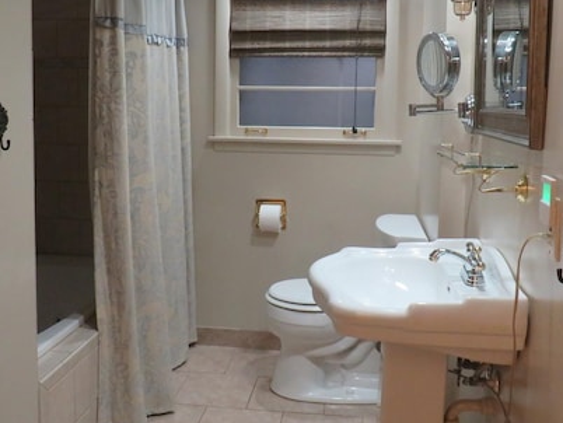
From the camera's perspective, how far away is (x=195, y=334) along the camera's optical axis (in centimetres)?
350

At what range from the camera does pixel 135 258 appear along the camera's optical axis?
8.72ft

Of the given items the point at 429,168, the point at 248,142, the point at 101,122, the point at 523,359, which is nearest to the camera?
the point at 523,359

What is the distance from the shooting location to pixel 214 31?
10.9 feet

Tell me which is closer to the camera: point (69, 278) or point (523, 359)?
point (523, 359)

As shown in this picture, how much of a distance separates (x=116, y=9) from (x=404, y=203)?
177 cm

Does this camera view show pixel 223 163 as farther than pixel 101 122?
Yes

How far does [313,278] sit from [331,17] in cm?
187

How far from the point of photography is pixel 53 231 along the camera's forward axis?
12.1 feet

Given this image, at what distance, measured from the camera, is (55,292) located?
3505mm

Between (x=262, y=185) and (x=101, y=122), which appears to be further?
(x=262, y=185)

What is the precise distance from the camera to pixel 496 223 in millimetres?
1861

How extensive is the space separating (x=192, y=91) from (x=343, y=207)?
104 cm

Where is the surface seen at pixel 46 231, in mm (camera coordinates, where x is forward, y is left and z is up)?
(3688, 1375, -116)

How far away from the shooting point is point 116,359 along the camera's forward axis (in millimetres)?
2572

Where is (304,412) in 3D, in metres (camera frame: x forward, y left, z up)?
(2.85, -0.10, -0.89)

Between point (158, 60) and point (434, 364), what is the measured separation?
183 cm

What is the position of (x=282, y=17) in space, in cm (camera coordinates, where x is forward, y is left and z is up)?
(326, 0, 103)

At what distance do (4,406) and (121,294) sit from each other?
78 centimetres

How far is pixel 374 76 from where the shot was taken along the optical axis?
3312 millimetres

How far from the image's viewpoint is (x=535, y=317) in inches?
56.8

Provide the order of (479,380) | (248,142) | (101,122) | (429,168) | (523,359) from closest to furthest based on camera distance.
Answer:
(523,359)
(479,380)
(101,122)
(429,168)
(248,142)

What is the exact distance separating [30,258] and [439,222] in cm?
153
